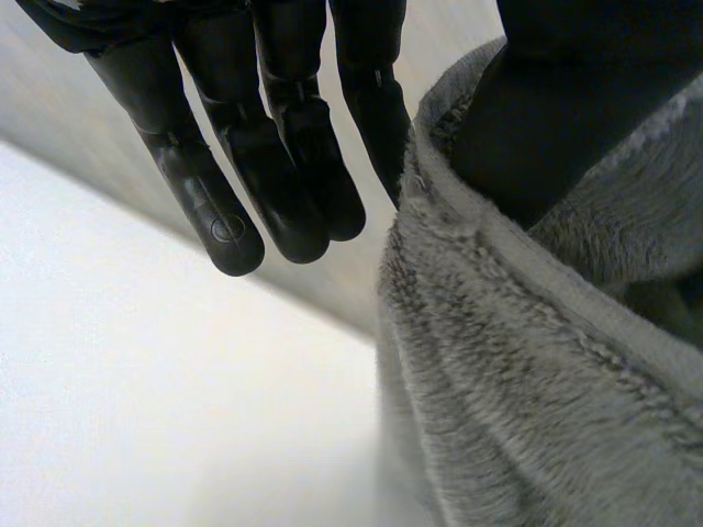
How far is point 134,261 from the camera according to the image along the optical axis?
0.453 metres

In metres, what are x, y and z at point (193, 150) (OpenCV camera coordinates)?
(-0.044, -0.032, 0.119)

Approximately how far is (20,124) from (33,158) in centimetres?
3.5

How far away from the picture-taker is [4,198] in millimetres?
425

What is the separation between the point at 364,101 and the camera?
0.141m

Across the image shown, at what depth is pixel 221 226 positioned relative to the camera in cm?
11.8

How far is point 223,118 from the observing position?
0.125 metres

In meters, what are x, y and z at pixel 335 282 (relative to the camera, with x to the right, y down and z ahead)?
(-0.021, 0.019, 0.524)

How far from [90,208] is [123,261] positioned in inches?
2.96

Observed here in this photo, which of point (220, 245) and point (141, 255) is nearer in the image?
point (220, 245)

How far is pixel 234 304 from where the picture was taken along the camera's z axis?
0.480m

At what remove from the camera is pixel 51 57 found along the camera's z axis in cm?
42.4

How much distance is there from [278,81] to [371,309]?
41.9 cm

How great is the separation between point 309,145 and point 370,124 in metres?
0.022

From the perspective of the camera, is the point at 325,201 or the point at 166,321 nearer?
the point at 325,201

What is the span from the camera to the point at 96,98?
43.8cm
